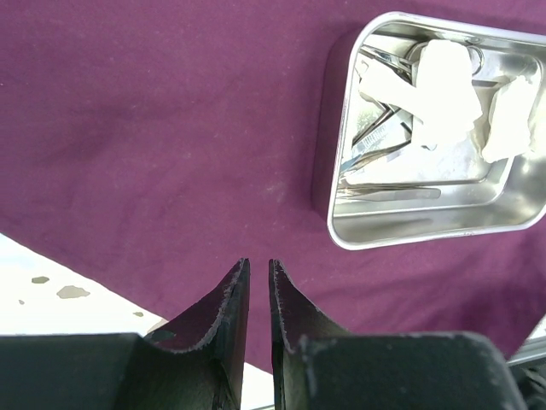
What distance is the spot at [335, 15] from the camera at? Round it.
0.22 m.

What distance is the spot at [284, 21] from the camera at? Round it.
0.21 m.

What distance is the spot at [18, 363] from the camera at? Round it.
0.03 m.

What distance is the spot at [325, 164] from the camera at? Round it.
0.24 m.

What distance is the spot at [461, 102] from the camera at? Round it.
0.26 m.

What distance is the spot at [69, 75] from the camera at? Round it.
0.19 m.

